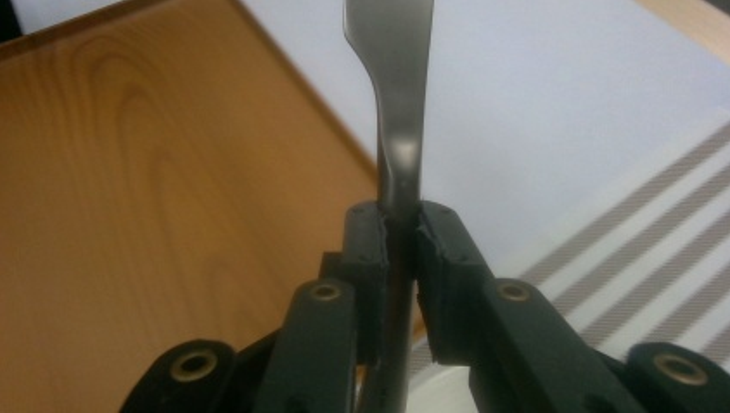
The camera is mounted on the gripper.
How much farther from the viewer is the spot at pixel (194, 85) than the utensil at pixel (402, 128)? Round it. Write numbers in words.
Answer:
nine inches
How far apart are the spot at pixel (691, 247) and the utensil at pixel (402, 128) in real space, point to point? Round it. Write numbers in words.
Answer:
eleven inches
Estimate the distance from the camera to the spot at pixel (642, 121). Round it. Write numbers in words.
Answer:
twelve inches
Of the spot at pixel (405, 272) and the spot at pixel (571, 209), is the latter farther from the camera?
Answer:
yes
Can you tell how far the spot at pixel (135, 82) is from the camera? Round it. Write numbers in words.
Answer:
twelve inches
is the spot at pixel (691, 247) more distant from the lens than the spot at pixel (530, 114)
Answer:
no
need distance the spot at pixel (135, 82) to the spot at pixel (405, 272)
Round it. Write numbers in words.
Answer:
thirteen inches
